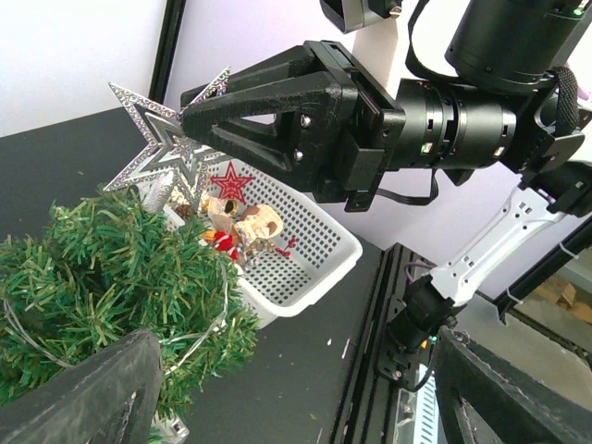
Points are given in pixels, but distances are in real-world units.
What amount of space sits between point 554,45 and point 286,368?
475 mm

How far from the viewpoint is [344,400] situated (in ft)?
1.722

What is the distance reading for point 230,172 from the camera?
28.22 inches

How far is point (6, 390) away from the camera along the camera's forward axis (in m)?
0.230

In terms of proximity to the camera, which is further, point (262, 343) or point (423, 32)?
point (423, 32)

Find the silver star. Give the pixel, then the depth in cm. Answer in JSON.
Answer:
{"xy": [157, 153], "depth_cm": 19.6}

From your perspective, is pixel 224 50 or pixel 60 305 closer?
pixel 60 305

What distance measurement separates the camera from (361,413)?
516 millimetres

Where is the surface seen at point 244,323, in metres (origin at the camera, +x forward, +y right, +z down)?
(0.301, -0.044, 0.081)

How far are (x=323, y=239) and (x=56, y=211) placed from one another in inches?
19.83

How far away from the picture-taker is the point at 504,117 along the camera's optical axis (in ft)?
0.730

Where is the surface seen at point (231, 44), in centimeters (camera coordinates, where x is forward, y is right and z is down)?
(83.1, -15.2, -41.5)

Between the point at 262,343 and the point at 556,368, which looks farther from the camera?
the point at 556,368

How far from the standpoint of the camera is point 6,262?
0.247 meters

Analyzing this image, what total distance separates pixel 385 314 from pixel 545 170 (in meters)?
0.480

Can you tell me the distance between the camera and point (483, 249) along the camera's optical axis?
20.07 inches

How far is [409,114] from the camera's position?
0.656 ft

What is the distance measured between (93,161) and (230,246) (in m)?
0.317
